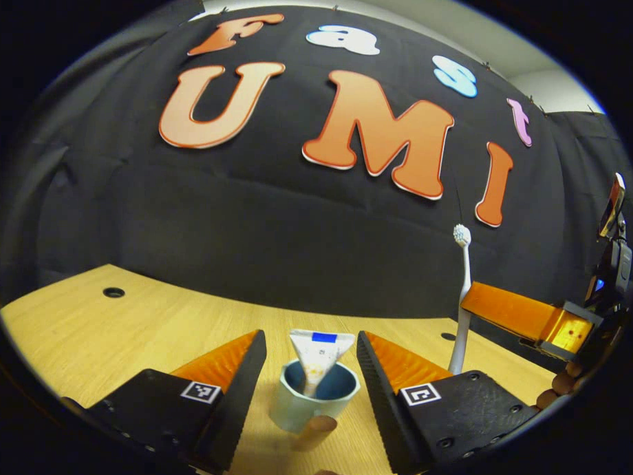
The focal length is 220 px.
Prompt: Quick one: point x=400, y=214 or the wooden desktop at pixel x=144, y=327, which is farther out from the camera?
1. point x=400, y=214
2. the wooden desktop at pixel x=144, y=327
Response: 1. point x=400, y=214

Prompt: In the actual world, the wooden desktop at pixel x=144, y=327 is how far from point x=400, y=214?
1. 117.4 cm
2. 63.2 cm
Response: 2. 63.2 cm

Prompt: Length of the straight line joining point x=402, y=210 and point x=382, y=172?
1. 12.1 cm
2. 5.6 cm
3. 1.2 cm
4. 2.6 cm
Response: 1. 12.1 cm

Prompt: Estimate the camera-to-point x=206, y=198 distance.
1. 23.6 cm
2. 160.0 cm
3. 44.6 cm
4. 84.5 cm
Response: 3. 44.6 cm

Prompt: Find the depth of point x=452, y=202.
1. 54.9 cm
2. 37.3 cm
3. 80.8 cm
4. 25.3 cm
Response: 1. 54.9 cm

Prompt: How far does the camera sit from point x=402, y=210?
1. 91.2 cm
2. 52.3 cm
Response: 2. 52.3 cm

